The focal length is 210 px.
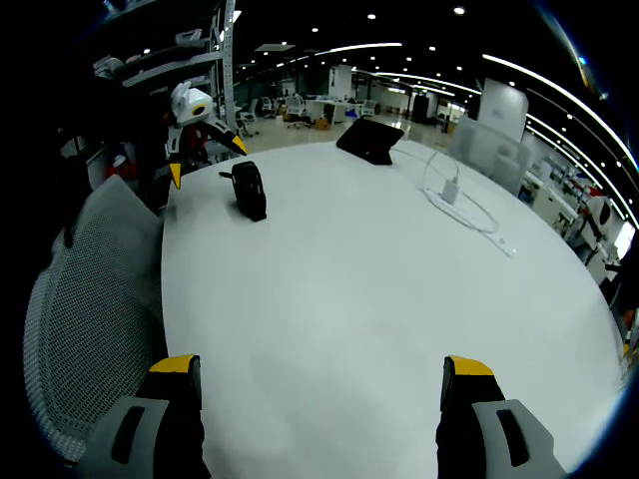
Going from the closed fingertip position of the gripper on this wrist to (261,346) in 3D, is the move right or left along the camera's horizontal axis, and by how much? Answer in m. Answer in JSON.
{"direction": "left", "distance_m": 0.066}

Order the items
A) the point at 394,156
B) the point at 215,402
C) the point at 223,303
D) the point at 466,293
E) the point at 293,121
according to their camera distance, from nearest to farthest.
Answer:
1. the point at 215,402
2. the point at 223,303
3. the point at 466,293
4. the point at 394,156
5. the point at 293,121

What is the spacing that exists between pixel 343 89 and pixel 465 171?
5.358 metres

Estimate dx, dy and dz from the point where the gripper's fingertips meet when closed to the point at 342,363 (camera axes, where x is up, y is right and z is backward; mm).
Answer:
(-47, 18, -65)

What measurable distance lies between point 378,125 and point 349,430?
29.81 inches

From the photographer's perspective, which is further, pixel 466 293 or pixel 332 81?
pixel 332 81

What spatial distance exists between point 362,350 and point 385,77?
633.0cm

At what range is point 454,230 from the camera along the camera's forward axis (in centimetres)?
36.5

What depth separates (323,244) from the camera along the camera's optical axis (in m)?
0.312

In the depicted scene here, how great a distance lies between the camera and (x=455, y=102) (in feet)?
11.783

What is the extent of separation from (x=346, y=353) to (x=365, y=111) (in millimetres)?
5222

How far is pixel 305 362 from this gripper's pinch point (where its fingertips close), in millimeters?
81

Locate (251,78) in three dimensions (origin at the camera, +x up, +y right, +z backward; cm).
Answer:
(436.8, -173.2, -368.2)

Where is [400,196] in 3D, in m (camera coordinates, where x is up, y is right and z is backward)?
(0.130, 0.178, -0.437)

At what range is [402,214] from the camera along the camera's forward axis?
15.17 inches

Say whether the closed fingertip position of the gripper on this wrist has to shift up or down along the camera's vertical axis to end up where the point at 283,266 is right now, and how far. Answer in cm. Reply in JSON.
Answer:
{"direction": "up", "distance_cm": 4.5}

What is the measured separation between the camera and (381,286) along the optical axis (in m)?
0.262

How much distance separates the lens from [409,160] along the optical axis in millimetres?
644

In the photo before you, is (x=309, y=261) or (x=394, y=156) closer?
(x=309, y=261)

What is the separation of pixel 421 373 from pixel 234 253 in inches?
11.28

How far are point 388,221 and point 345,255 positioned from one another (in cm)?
12.6

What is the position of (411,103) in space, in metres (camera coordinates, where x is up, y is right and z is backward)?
(4.152, 2.495, -4.330)

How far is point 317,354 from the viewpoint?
0.196 meters

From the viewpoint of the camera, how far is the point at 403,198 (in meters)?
0.432

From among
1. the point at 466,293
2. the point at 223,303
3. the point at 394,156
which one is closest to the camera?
the point at 223,303

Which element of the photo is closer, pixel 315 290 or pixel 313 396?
pixel 313 396

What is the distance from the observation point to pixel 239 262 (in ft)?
0.910
